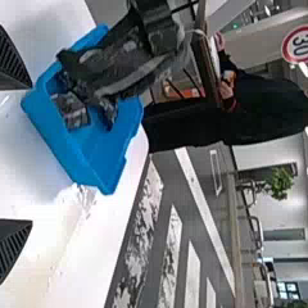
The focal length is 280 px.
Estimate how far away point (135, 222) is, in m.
2.42
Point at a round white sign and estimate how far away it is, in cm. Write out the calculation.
Pixel: (304, 42)
Opposite edges: (303, 24), (303, 62)
Size in pixels = 62 - 24 = 38 px
Actual size: about 39.8 cm
Distance from the camera = focal length * actual size / size in pixels = 280 * 39.8 / 38 = 293.3 cm
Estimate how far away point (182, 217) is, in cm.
368.9
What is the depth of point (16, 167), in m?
0.41
